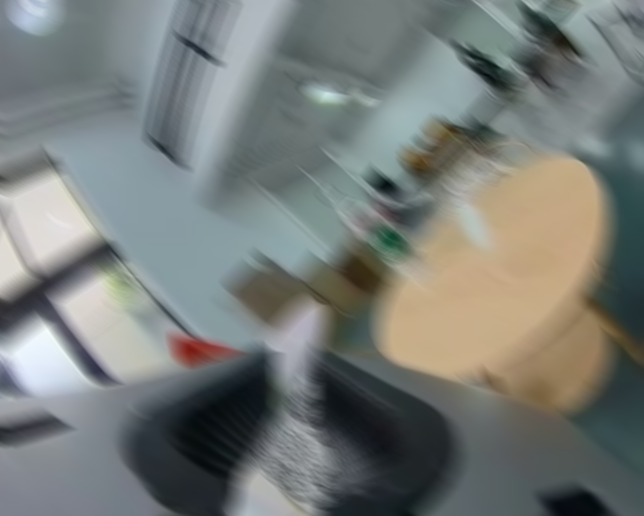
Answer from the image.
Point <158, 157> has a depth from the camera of 9 feet.
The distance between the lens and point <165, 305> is 7 feet.
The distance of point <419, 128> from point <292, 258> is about 15 feet.
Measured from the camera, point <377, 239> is 2 feet away.
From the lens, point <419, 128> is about 17 feet away.
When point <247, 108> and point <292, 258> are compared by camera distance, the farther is point <292, 258>.
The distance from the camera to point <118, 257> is 7 feet.
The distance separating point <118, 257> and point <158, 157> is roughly 5 feet.
